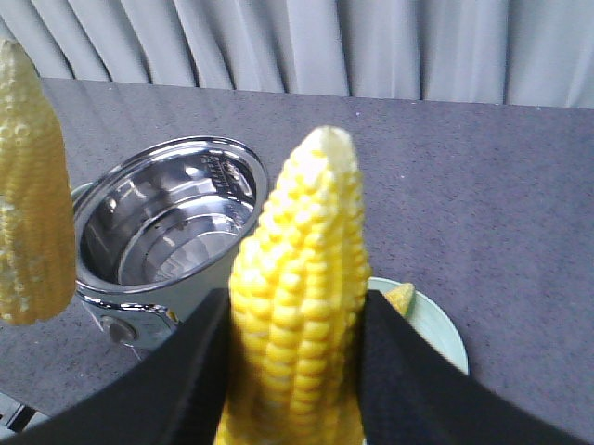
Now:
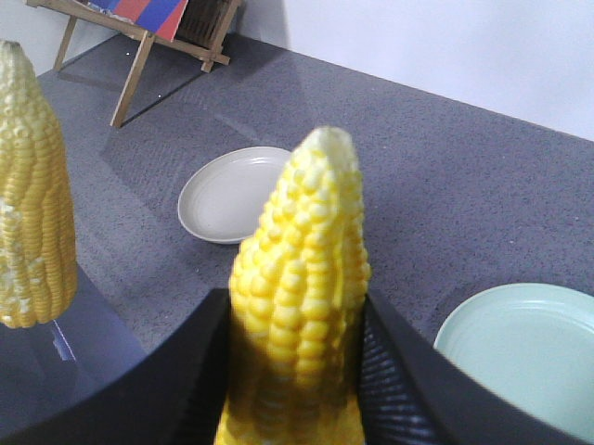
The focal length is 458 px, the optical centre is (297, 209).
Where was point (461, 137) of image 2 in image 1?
[416, 198]
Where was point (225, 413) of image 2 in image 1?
moved
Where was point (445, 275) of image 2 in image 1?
hidden
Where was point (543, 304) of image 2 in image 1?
hidden
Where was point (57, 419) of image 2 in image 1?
on the gripper
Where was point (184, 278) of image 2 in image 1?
[93, 357]
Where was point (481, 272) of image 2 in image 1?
hidden
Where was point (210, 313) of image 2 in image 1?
on the gripper
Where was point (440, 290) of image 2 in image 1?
hidden
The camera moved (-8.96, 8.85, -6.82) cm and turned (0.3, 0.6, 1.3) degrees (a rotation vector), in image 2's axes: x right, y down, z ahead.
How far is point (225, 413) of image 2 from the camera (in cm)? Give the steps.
Match in image 1: it moved, so can't triangulate
Depth by eye ≈ 11.1 cm
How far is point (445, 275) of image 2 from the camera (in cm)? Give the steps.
Match in image 1: hidden, so can't triangulate
Depth by eye ≈ 51.6 cm
